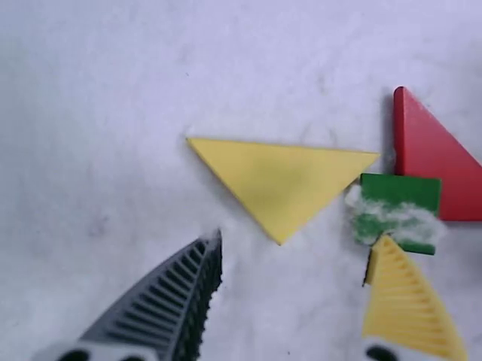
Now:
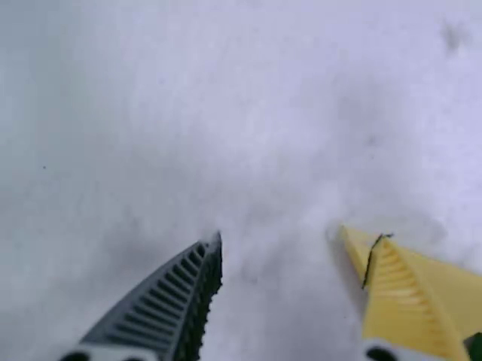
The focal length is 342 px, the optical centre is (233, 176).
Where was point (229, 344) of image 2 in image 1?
[119, 273]
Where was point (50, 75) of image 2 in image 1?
out of view
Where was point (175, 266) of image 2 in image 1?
on the gripper
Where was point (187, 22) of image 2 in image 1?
out of view
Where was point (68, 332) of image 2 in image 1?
out of view
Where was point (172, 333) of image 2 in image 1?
on the gripper
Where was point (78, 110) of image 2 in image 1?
out of view
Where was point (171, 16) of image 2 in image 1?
out of view
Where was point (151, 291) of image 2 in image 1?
on the gripper
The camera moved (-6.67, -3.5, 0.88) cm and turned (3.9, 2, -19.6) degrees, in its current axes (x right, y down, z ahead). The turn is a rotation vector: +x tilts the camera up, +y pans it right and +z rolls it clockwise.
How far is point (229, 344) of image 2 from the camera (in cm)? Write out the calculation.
Match in image 1: (119, 273)
Lens distortion: small
With the camera's turn undone = (119, 273) rotated by (-3.9, -2, 19.6) degrees = (73, 252)
Shift in x = 73 - 229 = -156 px
Pixels from centre = 73 - 233 = -160 px
Depth = (focal length * move right - pixels from centre * move ahead) / shift = (342 * (-6.67) - (-160) * 0.88) / (-156) = (-2281.14 - (-140.8)) / (-156) = -2140.34 / (-156) = 13.7 cm
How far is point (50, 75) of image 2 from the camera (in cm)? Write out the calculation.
Match in image 1: out of view, so can't triangulate
Estimated depth ~ 13.4 cm
